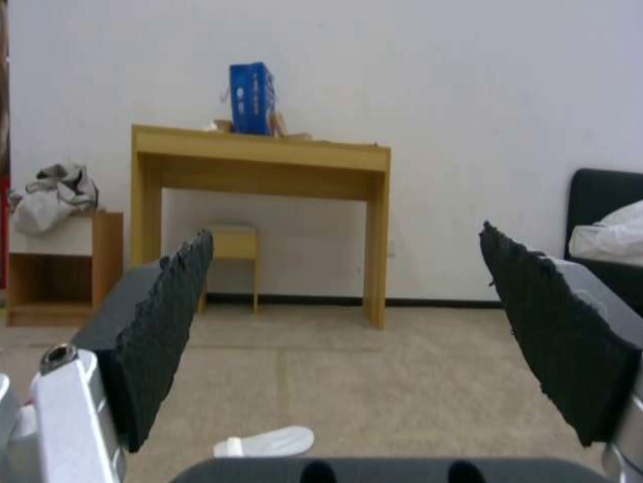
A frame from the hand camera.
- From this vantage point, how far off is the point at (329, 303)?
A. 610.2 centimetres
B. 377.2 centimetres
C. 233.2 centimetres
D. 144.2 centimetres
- C.
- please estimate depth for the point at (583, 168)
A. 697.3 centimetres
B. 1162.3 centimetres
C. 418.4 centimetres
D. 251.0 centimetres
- D.
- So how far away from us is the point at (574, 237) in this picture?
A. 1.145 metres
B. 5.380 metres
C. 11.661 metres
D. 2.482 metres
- D.
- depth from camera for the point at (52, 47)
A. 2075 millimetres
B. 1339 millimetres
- A.
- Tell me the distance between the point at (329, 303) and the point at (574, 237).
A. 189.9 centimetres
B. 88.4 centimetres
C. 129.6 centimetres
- A.
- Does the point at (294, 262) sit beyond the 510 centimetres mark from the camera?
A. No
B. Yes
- A.
